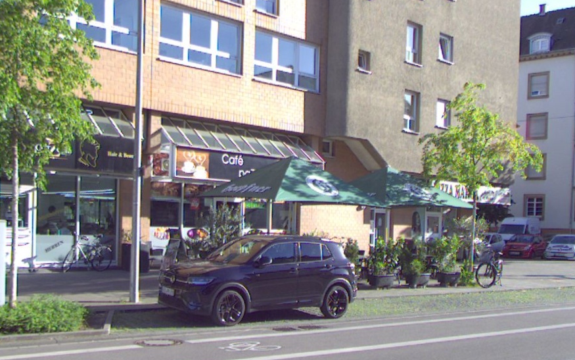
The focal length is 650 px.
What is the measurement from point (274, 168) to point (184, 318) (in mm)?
6837

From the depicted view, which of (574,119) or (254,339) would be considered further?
(574,119)

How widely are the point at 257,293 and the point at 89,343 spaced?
11.5 ft

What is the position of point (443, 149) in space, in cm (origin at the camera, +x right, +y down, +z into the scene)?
(471, -85, 2063)

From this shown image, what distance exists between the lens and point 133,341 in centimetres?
943

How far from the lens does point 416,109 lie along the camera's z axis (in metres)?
28.3

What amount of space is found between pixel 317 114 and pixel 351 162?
3208mm

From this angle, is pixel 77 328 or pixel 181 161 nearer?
pixel 77 328

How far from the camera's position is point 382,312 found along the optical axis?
45.1ft

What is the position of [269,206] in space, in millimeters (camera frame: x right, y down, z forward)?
(-682, 973, 24111)

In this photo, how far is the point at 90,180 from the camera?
68.3 feet

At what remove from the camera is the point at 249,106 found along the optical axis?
22279mm

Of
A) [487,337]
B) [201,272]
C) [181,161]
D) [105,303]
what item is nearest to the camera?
[487,337]

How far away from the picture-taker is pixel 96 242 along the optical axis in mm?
19032

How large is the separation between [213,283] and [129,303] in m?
2.32

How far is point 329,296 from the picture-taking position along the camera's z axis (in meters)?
13.2

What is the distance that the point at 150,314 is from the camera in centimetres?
1203

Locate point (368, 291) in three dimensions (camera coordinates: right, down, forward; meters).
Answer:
(2.04, 2.71, 16.66)

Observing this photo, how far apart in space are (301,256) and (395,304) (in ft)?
8.93

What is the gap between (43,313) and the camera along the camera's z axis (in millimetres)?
9808

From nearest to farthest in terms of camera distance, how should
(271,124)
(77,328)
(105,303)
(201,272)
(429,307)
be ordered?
(77,328) → (201,272) → (105,303) → (429,307) → (271,124)

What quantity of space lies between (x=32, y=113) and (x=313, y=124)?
1477 cm

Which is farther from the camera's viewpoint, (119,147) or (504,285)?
(504,285)
